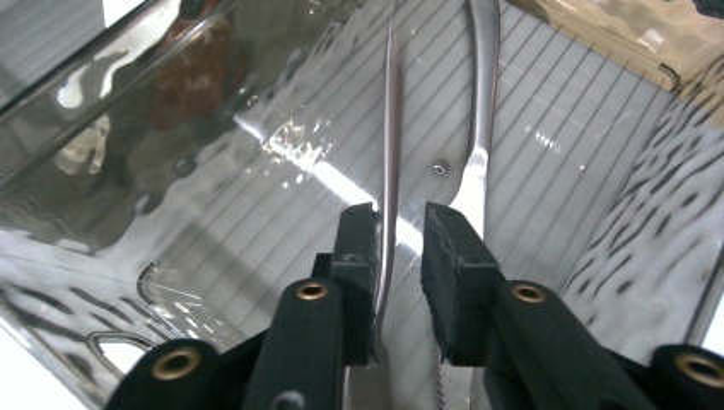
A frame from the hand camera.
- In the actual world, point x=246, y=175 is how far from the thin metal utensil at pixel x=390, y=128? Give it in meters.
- Just about 0.073 meters.
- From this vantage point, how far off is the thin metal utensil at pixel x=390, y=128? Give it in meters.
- It's about 0.184 meters away.
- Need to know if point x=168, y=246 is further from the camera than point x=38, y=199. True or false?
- True
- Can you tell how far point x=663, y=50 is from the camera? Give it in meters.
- Roughly 0.191 meters.
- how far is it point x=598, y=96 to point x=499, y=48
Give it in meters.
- They're about 0.058 meters apart.
